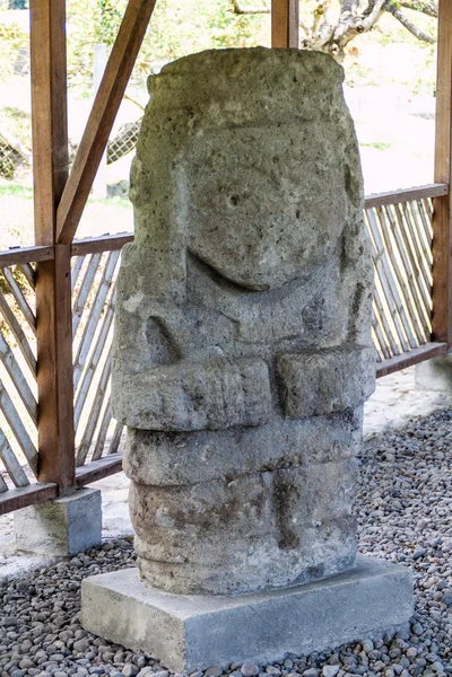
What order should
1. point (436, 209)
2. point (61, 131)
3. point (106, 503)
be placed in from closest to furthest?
point (61, 131) → point (106, 503) → point (436, 209)

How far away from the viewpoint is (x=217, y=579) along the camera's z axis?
12.5 ft

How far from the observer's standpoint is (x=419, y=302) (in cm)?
832

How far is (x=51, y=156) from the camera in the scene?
5.02 m

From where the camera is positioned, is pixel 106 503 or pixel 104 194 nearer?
pixel 106 503

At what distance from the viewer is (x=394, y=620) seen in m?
4.06

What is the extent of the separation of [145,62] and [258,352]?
1224 cm

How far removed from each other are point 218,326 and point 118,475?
121 inches

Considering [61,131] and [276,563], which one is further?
[61,131]

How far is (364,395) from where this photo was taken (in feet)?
13.2

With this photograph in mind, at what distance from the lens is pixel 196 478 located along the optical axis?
147 inches

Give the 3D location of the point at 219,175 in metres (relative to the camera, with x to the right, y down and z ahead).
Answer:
(-0.02, -0.56, 3.68)

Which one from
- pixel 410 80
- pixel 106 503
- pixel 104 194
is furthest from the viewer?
pixel 410 80

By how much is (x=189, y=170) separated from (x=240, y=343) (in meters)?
0.64

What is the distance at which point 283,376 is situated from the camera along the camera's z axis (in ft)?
12.6

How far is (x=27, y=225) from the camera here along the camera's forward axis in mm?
12055

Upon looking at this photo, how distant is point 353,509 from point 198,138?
5.03ft

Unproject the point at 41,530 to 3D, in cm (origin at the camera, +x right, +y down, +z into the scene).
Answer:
(-91, 95, 534)

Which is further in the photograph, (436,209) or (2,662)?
(436,209)

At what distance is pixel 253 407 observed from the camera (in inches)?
147

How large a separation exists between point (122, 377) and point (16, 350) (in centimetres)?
762

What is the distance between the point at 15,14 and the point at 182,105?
1365 centimetres

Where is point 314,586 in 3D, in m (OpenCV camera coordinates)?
(0.32, 0.90, 3.91)
